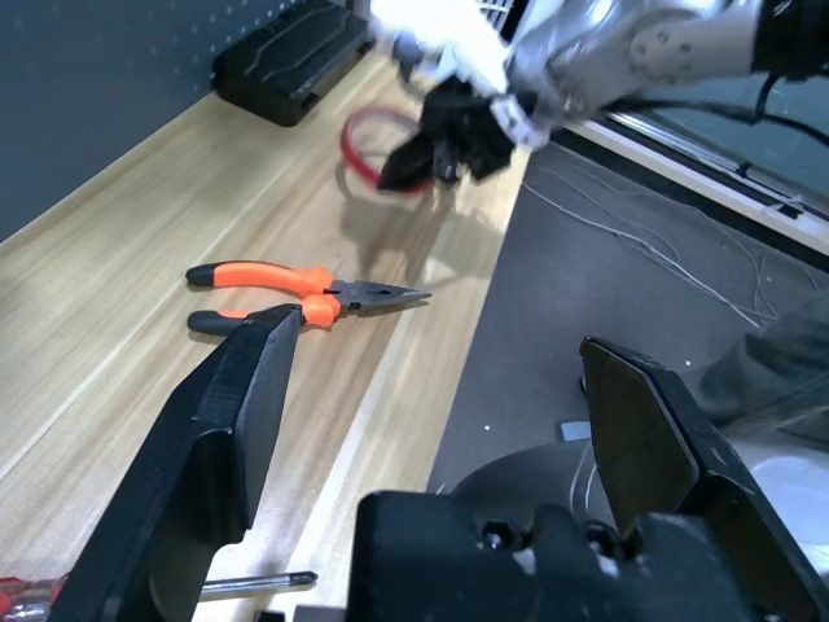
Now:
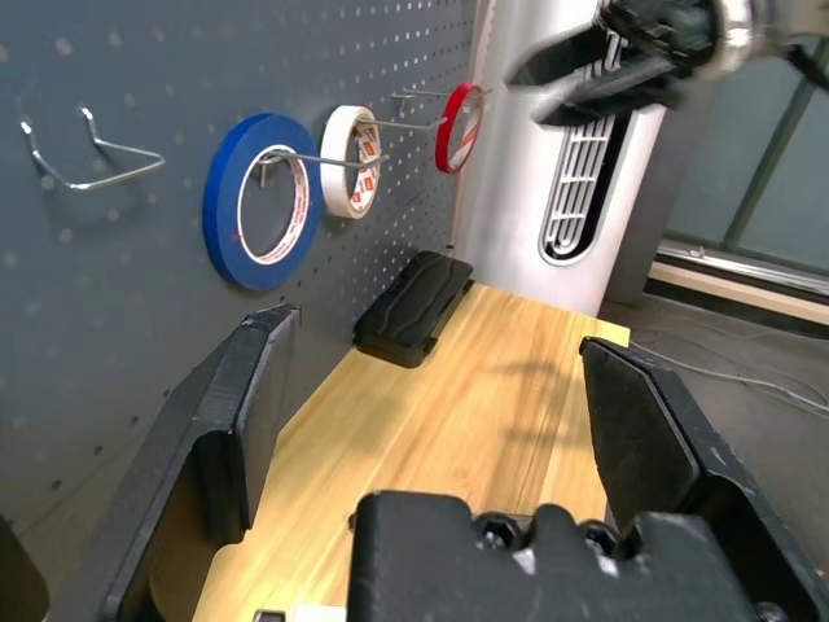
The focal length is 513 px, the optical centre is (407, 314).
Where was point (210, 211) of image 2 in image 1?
out of view
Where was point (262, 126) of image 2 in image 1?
out of view
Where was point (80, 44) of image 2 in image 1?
out of view
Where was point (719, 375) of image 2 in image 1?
[596, 225]
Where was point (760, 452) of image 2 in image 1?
[616, 297]
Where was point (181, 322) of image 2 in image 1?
out of view
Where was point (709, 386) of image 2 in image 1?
[585, 235]
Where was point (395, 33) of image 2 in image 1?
out of view
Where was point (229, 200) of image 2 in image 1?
out of view
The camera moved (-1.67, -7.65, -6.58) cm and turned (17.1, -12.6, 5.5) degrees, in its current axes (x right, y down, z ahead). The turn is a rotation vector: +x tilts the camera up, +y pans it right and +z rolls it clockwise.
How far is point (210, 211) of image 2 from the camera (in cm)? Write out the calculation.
Match in image 1: out of view, so can't triangulate
Depth by eye ≈ 30.0 cm
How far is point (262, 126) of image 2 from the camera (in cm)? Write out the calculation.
Match in image 1: out of view, so can't triangulate
Depth by eye ≈ 31.6 cm
